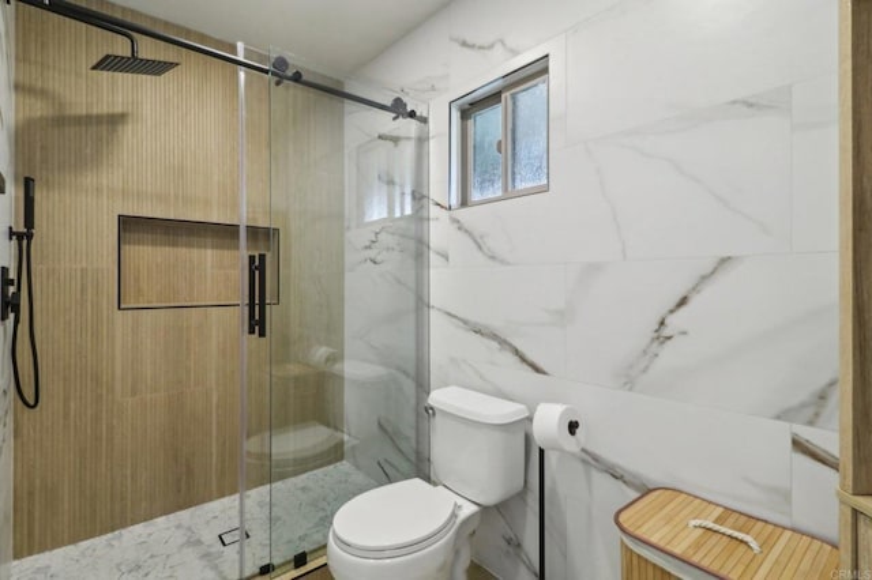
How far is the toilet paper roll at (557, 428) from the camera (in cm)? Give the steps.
Endpoints: (531, 427), (581, 427)
Physical size ≈ 16.6 cm
Size in the image = 581 - 531 = 50 px
Focal length ≈ 430 px
Distance from the camera = focal length · physical size / size in the image = 430 · 16.6 / 50 = 142.8 cm
